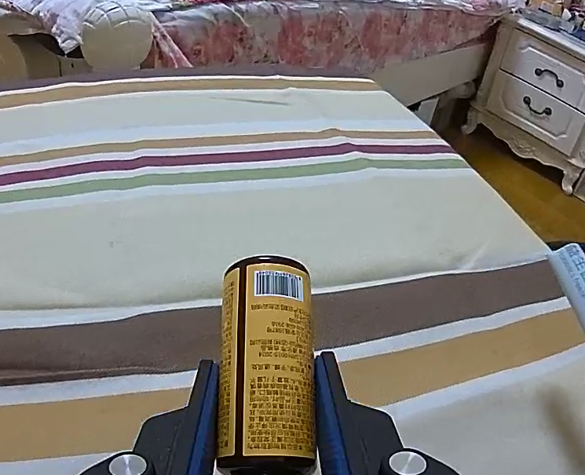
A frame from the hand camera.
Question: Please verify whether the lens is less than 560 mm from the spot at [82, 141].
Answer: Yes

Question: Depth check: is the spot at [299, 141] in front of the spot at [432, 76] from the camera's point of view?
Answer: Yes

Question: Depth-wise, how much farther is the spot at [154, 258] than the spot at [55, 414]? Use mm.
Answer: Approximately 69 mm

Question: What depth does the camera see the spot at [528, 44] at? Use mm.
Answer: Approximately 1576 mm

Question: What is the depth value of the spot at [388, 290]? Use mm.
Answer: Approximately 226 mm

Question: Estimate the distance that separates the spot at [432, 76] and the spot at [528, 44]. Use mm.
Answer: Approximately 532 mm

